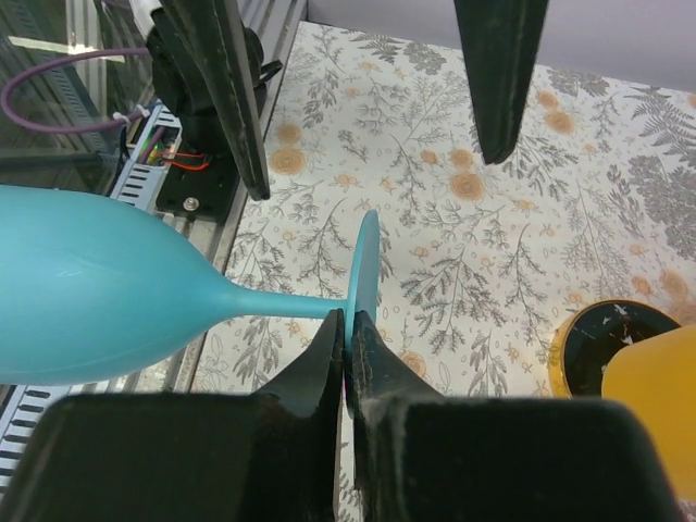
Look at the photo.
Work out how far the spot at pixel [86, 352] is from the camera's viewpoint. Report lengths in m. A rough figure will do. 0.14 m.
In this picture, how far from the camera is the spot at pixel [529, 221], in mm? 464 mm.
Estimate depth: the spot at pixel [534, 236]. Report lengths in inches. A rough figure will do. 18 in.
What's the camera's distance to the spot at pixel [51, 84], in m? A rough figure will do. 0.47 m.
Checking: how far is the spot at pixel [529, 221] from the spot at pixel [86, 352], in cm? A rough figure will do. 43 cm.
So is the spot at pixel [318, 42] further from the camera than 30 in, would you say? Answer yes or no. No.
